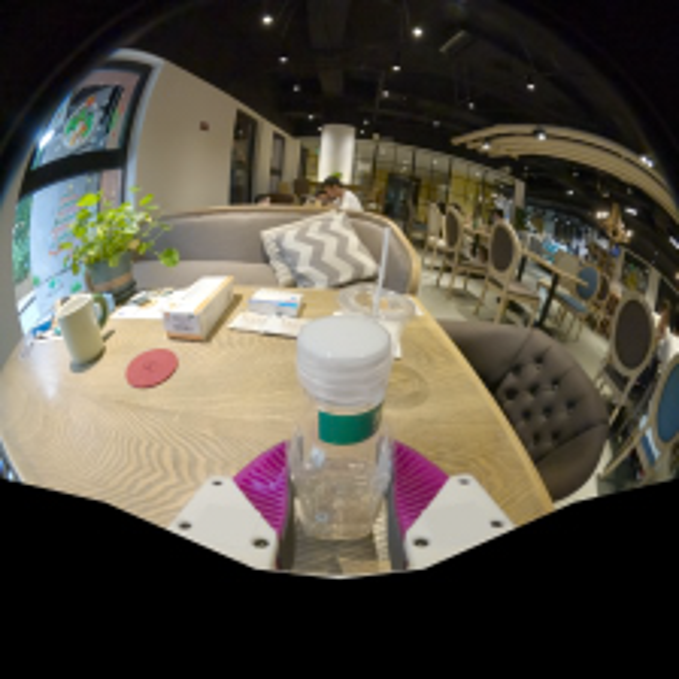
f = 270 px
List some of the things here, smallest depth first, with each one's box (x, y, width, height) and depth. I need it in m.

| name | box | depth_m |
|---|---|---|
| clear plastic cup | [340, 282, 75, 73] | 0.279 |
| red round coaster | [127, 349, 52, 39] | 0.297 |
| white tissue box | [164, 276, 69, 64] | 0.352 |
| white tissue box | [249, 288, 54, 30] | 0.467 |
| grey zigzag pillow | [276, 212, 103, 76] | 1.162 |
| grey sofa | [133, 206, 288, 88] | 1.364 |
| round back chair | [488, 221, 33, 64] | 1.835 |
| round back chair | [443, 209, 21, 43] | 2.466 |
| round back chair | [427, 203, 16, 36] | 3.406 |

